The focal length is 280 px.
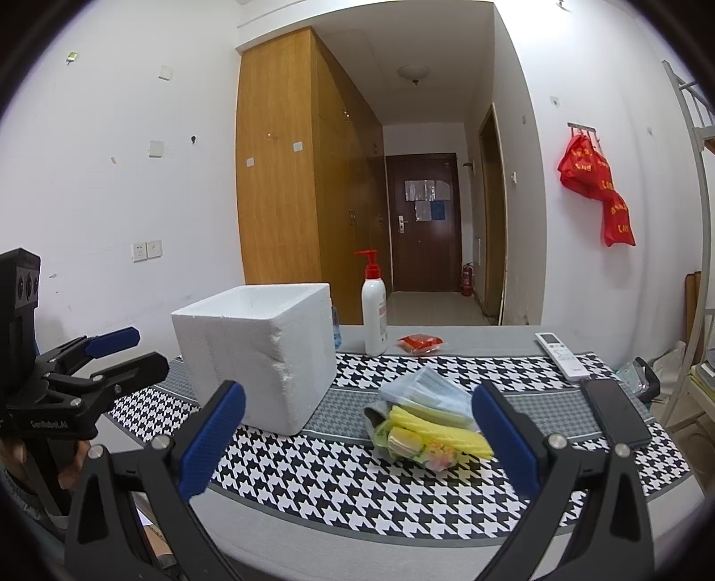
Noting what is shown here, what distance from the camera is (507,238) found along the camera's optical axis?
1851mm

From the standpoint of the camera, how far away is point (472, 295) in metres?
3.598

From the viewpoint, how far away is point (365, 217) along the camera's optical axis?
2596 millimetres

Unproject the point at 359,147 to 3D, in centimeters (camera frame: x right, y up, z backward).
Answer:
(1.6, 152.5, -235.3)

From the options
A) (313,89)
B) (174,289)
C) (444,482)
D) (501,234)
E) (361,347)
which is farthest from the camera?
(501,234)

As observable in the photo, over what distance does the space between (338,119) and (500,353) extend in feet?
6.771

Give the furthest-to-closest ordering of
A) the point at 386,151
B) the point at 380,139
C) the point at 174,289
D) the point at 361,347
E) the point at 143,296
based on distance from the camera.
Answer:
the point at 386,151
the point at 380,139
the point at 174,289
the point at 143,296
the point at 361,347

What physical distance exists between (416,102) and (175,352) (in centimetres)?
348.2

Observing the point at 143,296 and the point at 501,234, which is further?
the point at 501,234

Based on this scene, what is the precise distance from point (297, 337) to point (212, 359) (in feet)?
0.380

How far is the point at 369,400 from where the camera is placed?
38.7 centimetres

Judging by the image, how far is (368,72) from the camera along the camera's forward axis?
6.317 feet

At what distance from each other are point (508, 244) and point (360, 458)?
2.054 meters

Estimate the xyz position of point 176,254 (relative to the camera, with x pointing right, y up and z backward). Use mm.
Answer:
(-956, 265, -1201)

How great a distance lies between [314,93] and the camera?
4.445 ft

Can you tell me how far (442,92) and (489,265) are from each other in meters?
2.036

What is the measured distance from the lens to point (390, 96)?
2.496 metres

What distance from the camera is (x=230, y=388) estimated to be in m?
0.097

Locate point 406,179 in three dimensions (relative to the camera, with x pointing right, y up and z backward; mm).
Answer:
(707, 1804, -3632)

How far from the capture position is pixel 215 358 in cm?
30.4

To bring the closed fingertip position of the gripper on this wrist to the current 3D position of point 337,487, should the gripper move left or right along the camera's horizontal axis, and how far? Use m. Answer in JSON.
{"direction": "left", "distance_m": 0.022}

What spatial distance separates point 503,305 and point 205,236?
2.235 meters

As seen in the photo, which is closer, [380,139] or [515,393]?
[515,393]

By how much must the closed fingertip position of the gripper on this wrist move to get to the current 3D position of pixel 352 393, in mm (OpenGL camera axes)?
(-9, -101, -280)

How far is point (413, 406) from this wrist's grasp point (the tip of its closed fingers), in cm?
17.2

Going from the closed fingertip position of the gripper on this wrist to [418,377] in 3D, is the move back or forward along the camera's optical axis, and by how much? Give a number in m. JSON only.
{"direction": "forward", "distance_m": 0.158}

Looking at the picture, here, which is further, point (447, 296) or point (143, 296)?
point (447, 296)
